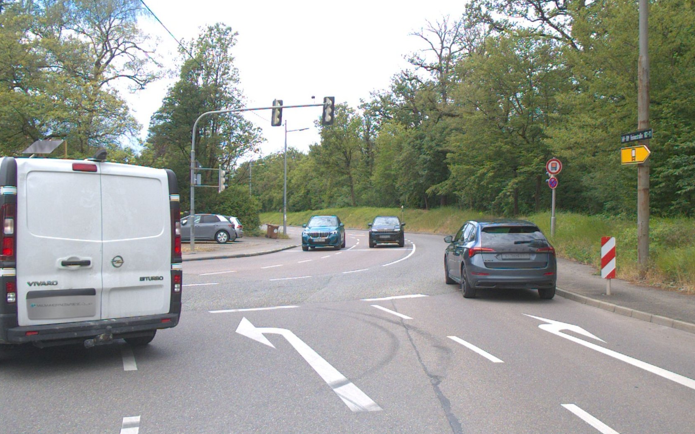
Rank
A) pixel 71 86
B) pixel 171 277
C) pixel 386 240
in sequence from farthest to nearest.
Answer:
pixel 71 86 > pixel 386 240 > pixel 171 277

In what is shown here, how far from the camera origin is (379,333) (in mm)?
8518

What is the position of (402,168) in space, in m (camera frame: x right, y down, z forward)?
(6.48, -5.54, 79.19)

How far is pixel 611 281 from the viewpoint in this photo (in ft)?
47.5

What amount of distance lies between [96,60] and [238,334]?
133 ft

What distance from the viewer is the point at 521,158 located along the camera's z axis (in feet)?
144

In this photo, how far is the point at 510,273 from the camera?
1167 cm

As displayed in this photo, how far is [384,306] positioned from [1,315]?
6526mm

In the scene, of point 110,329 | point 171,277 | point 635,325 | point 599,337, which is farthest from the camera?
point 635,325

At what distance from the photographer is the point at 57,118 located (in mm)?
34704

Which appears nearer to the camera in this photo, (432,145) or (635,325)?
(635,325)

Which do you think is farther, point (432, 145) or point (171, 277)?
point (432, 145)

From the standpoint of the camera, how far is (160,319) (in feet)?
21.9

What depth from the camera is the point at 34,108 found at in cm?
3574

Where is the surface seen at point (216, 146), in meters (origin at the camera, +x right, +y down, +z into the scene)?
(-8.81, -4.51, 45.28)

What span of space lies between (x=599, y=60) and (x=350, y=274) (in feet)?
37.6

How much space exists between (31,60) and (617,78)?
3213 cm

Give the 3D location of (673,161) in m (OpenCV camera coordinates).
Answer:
(9.44, -1.52, 19.24)

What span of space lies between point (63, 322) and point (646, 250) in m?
12.4

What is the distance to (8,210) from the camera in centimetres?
573

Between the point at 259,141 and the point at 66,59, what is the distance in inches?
559

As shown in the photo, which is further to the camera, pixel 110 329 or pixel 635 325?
pixel 635 325

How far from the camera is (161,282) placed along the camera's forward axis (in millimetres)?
6618
